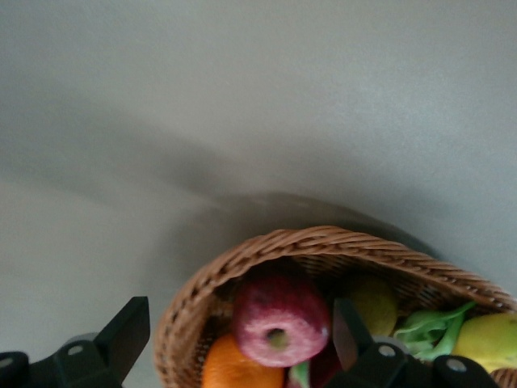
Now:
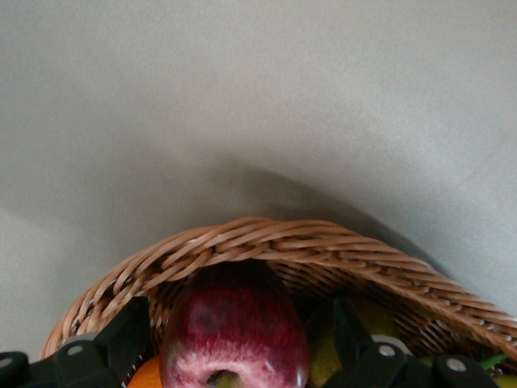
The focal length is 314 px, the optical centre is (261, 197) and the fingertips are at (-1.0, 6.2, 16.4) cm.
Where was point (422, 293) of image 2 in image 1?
[400, 264]
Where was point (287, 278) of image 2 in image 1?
[309, 267]
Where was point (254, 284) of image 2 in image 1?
[286, 273]
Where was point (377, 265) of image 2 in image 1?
[366, 249]
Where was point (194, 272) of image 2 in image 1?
[248, 270]
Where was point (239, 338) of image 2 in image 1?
[282, 307]
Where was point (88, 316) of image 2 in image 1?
[182, 308]
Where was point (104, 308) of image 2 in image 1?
[193, 301]
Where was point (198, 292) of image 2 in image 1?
[251, 282]
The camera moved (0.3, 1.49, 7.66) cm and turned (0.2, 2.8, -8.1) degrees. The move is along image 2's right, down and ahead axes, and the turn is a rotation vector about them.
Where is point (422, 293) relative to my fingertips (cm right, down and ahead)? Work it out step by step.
Match in image 1: (400, 264)
Lens distortion: small
Without the rotation = (400, 264) rotated by (-0.2, -2.8, 8.1) degrees = (372, 281)
Disparity in x = 372 - 422 = -50 px
Pixels from centre = 372 - 261 = 111 px
Depth = (focal length * move right - pixels from centre * move ahead) / disparity = (314 * 0.3 - 111 * 7.66) / (-50) = (94.2 - 850.26) / (-50) = -756.06 / (-50) = 15.1 cm
Right of the camera ≈ 7.9 cm
Down from the camera ≈ 4.7 cm
From the fingertips = (right, down, depth) - fingertips = (7.9, 4.7, 15.1) - (-1.0, 6.2, 16.4) = (8.9, -1.5, -1.3) cm
Between the fingers? no
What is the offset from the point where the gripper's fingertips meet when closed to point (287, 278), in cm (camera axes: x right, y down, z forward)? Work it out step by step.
Match in image 1: (309, 267)
Lens distortion: small
Without the rotation = (309, 267) rotated by (-0.2, -2.8, 8.1) degrees = (283, 273)
Disparity in y = 273 - 278 = -5 px, too small to triangulate
Estimated depth ≈ 21.0 cm
Right of the camera = (x - centre x) * depth / focal length = (287 - 261) * 21.0 / 314 = 1.7 cm
Down from the camera = (y - centre y) * depth / focal length = (278 - 197) * 21.0 / 314 = 5.4 cm
From the fingertips = (right, down, depth) - fingertips = (1.7, 5.4, 21.0) - (-1.0, 6.2, 16.4) = (2.7, -0.8, 4.6) cm
Between the fingers? no
